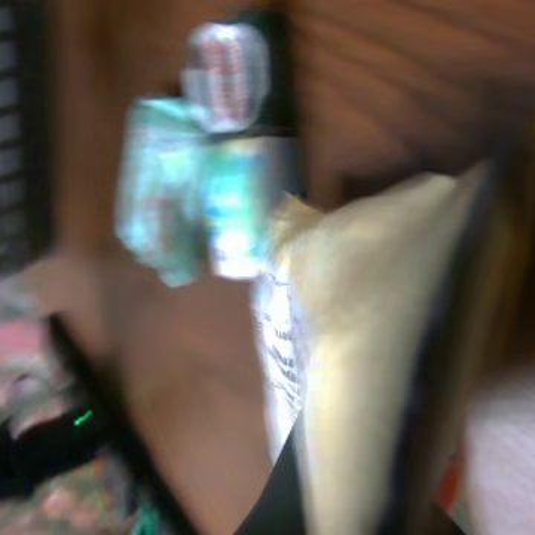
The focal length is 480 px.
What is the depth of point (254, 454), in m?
0.340
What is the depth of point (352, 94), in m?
0.221
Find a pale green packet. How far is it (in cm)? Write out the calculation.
Pixel: (159, 222)
Opposite edges: (159, 273), (164, 98)
Size in the image = √((164 - 159)² + (273 - 98)²) = 175 px
Physical size ≈ 11.9 cm
Distance = focal length · physical size / size in the image = 480 · 11.9 / 175 = 32.6 cm
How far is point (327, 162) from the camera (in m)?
0.240
